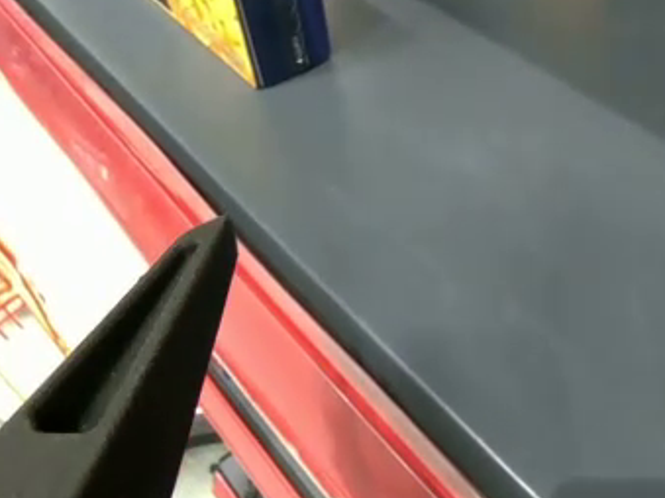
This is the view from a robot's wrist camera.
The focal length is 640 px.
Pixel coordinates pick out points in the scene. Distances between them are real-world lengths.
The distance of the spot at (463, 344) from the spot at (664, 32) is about 164 mm.
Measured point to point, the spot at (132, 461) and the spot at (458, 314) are 91 mm apart.
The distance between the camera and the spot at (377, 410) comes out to 141 mm.
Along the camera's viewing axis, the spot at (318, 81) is 227 mm out.
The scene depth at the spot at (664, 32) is 229 mm.
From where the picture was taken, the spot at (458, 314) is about 155 mm away.
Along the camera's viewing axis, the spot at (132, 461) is 83 mm out.
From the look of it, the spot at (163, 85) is 235 mm from the camera.
